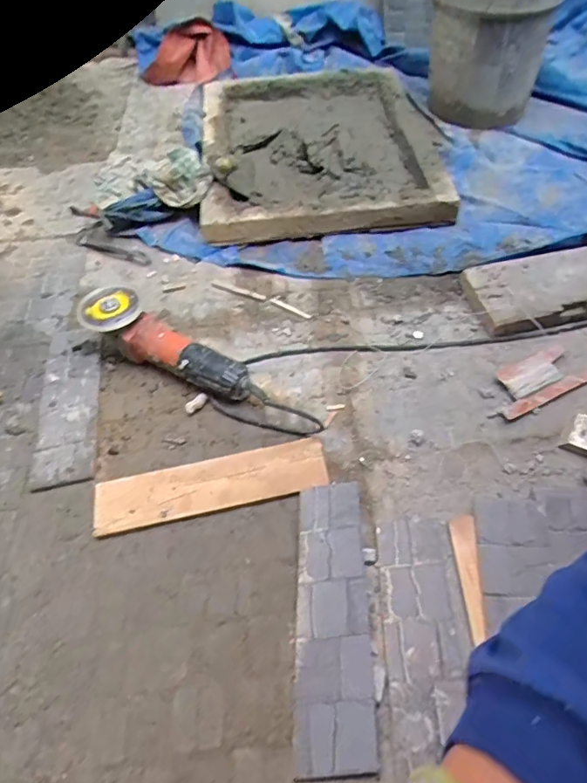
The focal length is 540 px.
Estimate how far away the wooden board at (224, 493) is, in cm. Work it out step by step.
Opposite edges: (93, 512), (324, 461)
Actual span: about 31.2 cm
Span in the image = sqrt((324 - 93)^2 + (512 - 461)^2) = 237 px
Depth = focal length * actual span / span in the image = 540 * 31.2 / 237 = 71.1 cm
